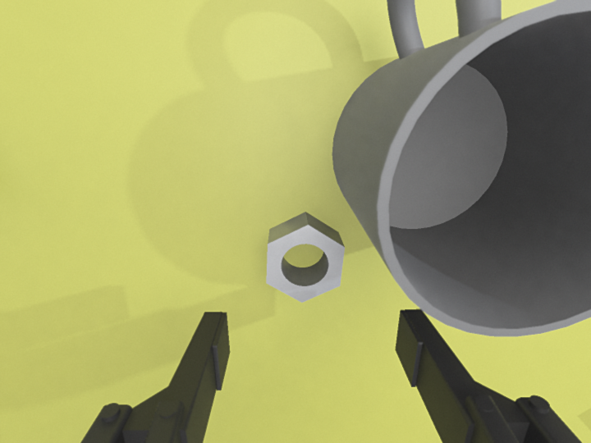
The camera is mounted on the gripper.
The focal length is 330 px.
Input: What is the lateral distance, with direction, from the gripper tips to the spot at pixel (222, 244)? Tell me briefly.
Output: About 47 millimetres left, I think.
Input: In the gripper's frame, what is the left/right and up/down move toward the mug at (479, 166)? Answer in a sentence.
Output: Slide 88 millimetres right and 59 millimetres up.
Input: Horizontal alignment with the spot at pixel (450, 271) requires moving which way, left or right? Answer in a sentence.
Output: That's right.
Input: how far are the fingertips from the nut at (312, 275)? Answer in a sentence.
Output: The fingertips are 46 millimetres from the nut at (312, 275).
